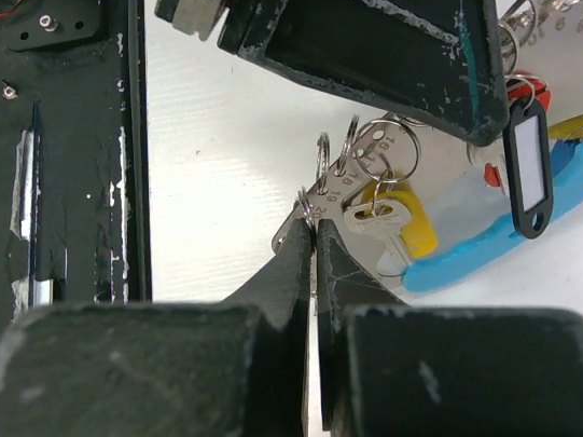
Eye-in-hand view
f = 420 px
(1) In image pixels, stepping by dx = x of the yellow-tagged key at 418,234 minus x of the black tag at 526,134 moves you which way, left or right?
[1] right
[2] left
Solution: 2
(2) Scanning the image from right to left, is the black tag at 526,134 passed before the yellow-tagged key at 418,234?
[1] yes
[2] no
Solution: 1
